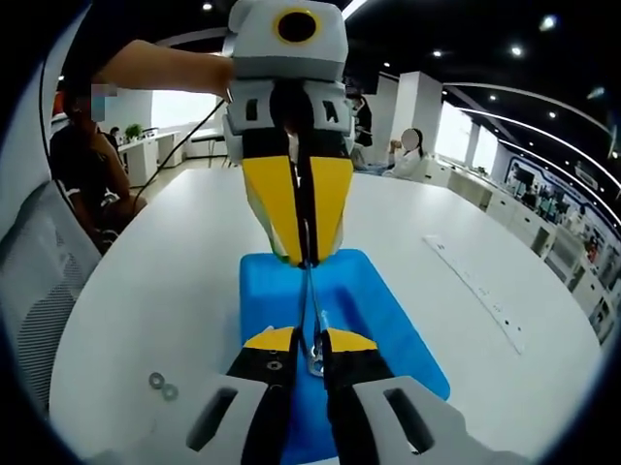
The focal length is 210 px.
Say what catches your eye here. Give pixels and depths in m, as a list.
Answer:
- power strip (475, 287): 0.250 m

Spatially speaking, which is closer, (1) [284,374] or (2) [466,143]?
(1) [284,374]

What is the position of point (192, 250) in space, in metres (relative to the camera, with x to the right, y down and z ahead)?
(-0.166, 0.018, 0.250)

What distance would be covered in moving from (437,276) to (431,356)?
7.75 inches

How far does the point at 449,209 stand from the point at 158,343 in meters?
0.77

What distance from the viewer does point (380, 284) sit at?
6.76 inches

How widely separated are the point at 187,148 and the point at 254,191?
467.8 centimetres

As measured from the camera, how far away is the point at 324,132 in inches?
4.04

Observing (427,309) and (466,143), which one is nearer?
(427,309)

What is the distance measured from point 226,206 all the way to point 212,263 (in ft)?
0.56

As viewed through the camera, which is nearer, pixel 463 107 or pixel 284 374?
pixel 284 374

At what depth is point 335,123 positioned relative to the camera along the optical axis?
10.6 centimetres

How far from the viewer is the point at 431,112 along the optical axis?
3102 millimetres

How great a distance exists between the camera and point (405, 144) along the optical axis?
1.83m

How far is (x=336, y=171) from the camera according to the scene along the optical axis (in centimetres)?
9.5

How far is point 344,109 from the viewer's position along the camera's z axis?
112 millimetres

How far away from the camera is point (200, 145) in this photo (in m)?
3.54

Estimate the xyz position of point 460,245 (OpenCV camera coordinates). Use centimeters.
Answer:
(32.5, 1.8, 36.6)
